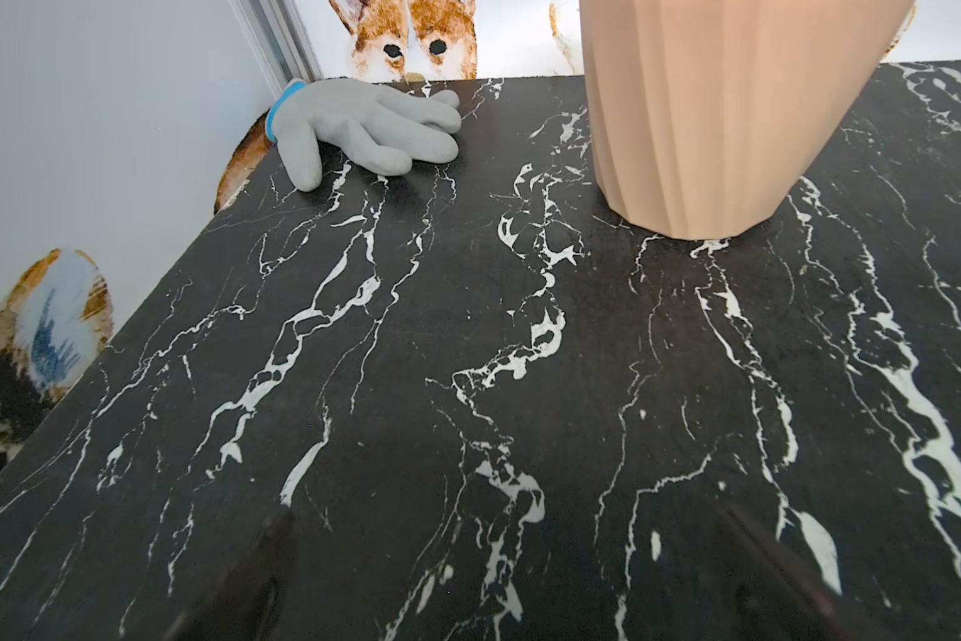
[INFO] TCP correction for the grey glove: Left 8.4 centimetres / up 4.7 centimetres
[INFO] the grey glove forward offset from fingertips along the gripper's axis: 25.5 centimetres
